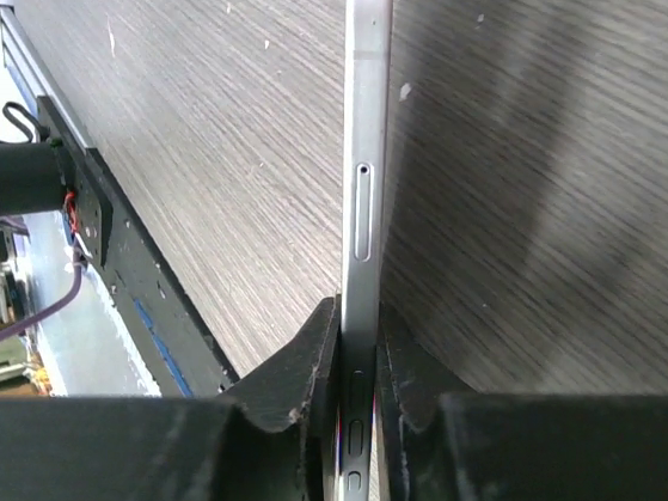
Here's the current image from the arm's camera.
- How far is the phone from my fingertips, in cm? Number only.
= 5.3
